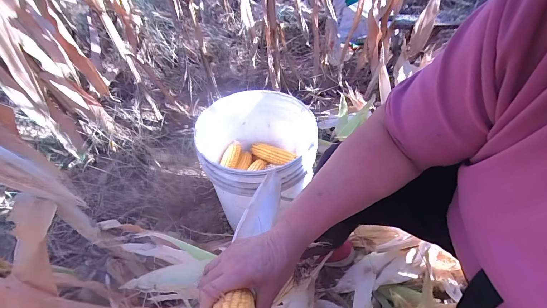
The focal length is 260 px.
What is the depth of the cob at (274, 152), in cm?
81.1
